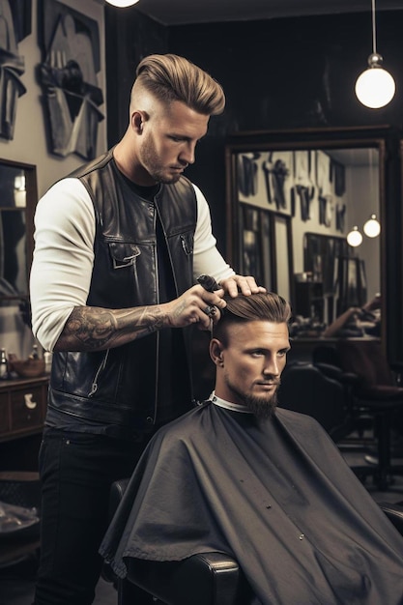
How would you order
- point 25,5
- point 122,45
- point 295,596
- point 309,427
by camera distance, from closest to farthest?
point 295,596
point 309,427
point 25,5
point 122,45

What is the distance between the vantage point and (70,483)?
188 centimetres

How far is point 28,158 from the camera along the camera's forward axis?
15.3 ft

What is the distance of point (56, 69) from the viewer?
4.84 metres

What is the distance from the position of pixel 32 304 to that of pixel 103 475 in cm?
39

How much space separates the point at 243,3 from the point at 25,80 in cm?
182

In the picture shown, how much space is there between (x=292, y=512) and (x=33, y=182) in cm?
289

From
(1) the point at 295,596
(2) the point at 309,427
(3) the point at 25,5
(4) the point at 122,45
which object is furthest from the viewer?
(4) the point at 122,45

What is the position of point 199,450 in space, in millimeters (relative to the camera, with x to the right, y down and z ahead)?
(-4, 330, 2033)

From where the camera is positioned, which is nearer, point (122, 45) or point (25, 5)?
point (25, 5)

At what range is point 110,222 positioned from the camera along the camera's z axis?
1.91m

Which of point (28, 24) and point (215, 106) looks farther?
point (28, 24)

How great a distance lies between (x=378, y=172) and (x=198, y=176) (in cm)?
121

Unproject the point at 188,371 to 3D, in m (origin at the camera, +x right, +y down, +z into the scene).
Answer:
(-0.03, 0.15, 2.02)

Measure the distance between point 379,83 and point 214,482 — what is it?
11.4 ft

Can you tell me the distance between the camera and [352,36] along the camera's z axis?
19.7 feet

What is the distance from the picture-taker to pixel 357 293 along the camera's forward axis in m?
6.11

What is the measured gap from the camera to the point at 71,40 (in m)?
5.03

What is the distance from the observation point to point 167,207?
79.4 inches

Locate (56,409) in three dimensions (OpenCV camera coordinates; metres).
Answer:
(-0.30, 0.22, 1.92)

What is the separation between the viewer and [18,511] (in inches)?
141

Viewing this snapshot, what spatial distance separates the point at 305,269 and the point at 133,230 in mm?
4318
